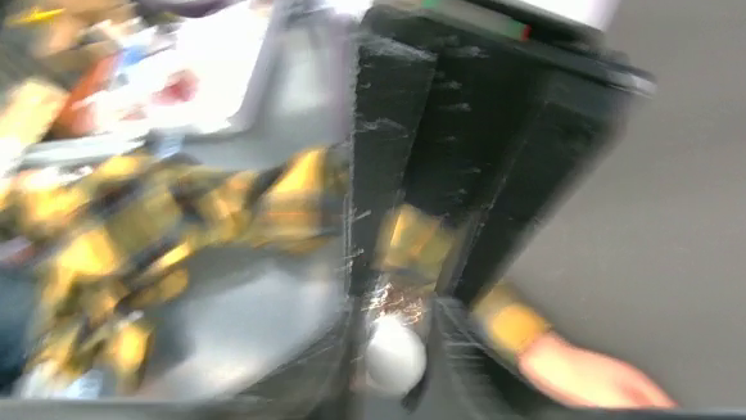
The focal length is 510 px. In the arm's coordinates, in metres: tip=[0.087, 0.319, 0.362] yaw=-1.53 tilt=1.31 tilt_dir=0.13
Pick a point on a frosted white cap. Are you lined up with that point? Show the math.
Frosted white cap: pixel (394, 350)
Where the gripper would land if it went straight down: (514, 415)
Offset right in the image ~ 0.002 m
Offset up in the image ~ -0.015 m, ignoring height (the point only appears above the landing spot because of the viewpoint)
Image right, in the arm's axes = (cos(yaw), sin(yaw)) = (cos(-1.53), sin(-1.53)) = (0.041, -0.999)
Image up, in the arm's axes = (-sin(yaw), cos(yaw)) = (0.999, 0.041)
Move = offset right * image right + offset up * image up = 0.002 * (0.041, -0.999) + (-0.015) * (0.999, 0.041) = (-0.015, -0.003) m
Goal = tip + move = (0.087, 0.319) + (-0.015, -0.003) = (0.072, 0.316) m
Distance to move = sqrt((-0.015)**2 + (-0.003)**2) = 0.015 m
Lined up (within 0.02 m)? 0.015 < 0.02, so yes
